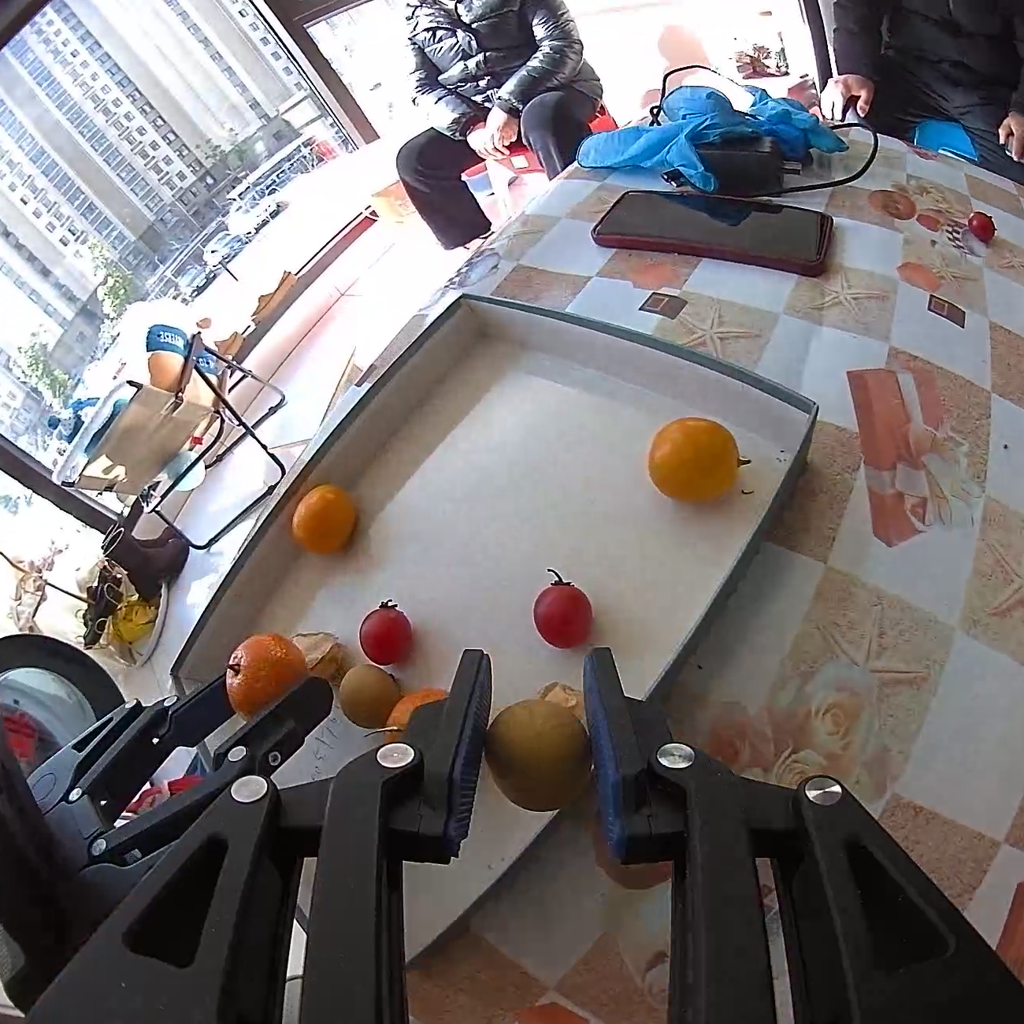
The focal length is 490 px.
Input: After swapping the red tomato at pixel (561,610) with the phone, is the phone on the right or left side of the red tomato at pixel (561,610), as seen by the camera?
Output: left
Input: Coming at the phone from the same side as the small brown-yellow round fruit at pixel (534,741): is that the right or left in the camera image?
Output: left
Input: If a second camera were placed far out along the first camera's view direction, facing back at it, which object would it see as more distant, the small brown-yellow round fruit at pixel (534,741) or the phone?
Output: the small brown-yellow round fruit
